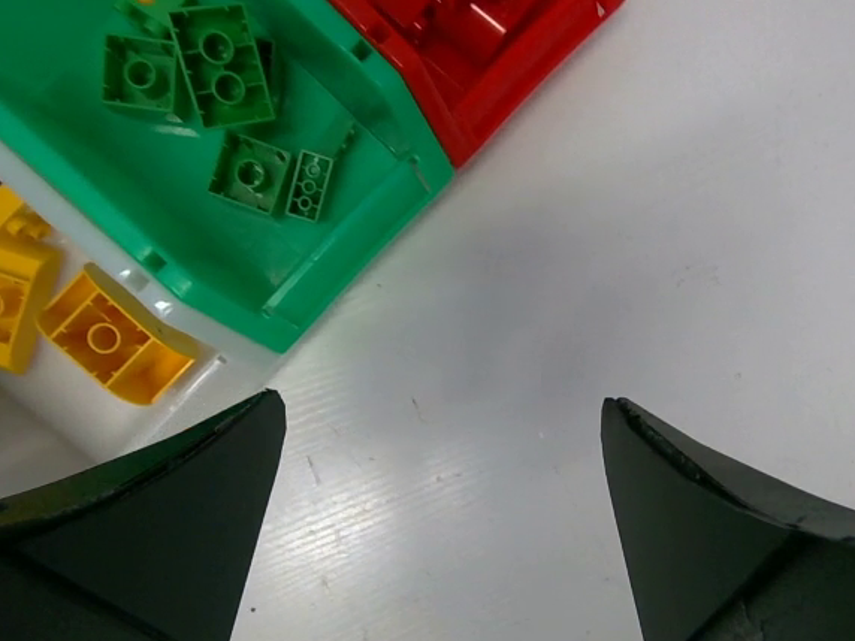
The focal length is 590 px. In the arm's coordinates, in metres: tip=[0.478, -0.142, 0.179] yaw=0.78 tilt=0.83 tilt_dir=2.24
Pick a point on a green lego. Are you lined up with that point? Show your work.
Green lego: at (218, 54)
Spot straight below the gripper: (417, 350)
Error right in the image: about -0.087 m
Error up in the image: about 0.130 m
Image right, in the arm's axes = (cos(yaw), sin(yaw)) = (cos(0.78), sin(0.78)) = (0.711, 0.703)
Image up, in the arm's axes = (-sin(yaw), cos(yaw)) = (-0.703, 0.711)
Move = error right * image right + error up * image up = -0.087 * (0.711, 0.703) + 0.130 * (-0.703, 0.711) = (-0.153, 0.031) m
New position = tip + move = (0.478, -0.142) + (-0.153, 0.031) = (0.325, -0.111) m
Length of the move = sqrt((-0.153)^2 + 0.031^2) = 0.156 m
Lined up (within 0.02 m)? 0.156 >= 0.02, so no
